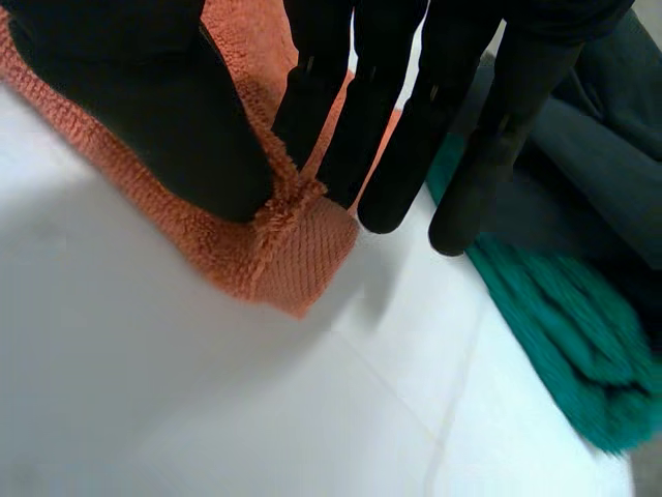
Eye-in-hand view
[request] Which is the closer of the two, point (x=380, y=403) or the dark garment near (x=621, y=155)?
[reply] I'd say point (x=380, y=403).
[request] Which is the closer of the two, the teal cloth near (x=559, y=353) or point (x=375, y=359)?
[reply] I'd say point (x=375, y=359).
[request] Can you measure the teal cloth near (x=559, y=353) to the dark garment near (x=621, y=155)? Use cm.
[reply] Around 10.3 cm, point to point.
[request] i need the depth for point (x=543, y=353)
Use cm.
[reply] Maybe 21.5 cm.
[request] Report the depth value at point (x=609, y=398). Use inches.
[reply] Depth: 8.1 in.
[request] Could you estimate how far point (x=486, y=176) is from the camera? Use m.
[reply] Close to 0.118 m.
